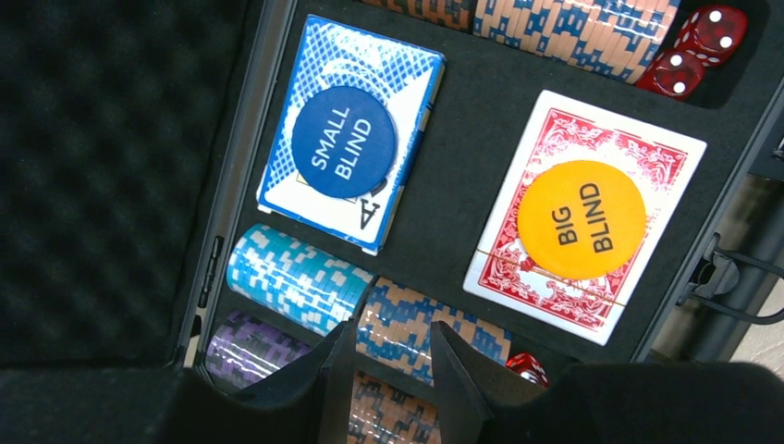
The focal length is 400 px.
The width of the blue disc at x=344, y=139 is 1.9 inches.
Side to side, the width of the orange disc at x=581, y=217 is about 2.0 inches.
